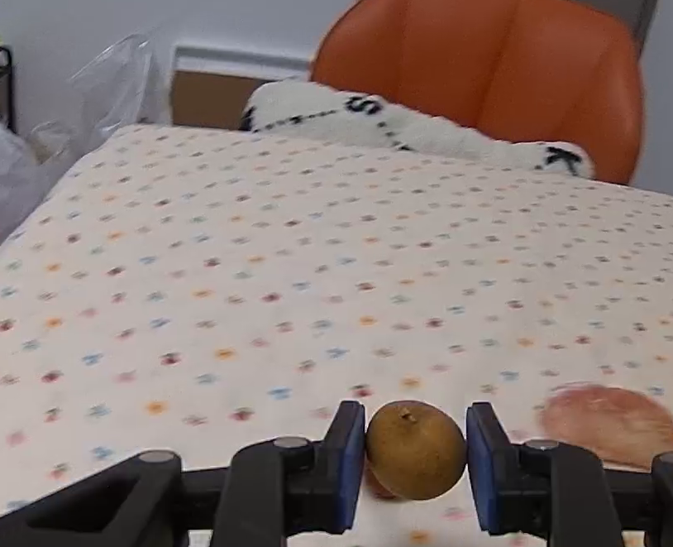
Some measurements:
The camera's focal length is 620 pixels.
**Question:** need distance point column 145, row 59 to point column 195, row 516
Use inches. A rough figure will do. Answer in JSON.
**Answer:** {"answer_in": 61}

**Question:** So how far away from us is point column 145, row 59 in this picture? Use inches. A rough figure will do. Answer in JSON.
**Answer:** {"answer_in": 57}

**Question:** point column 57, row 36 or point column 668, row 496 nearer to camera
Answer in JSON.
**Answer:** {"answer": "point column 668, row 496"}

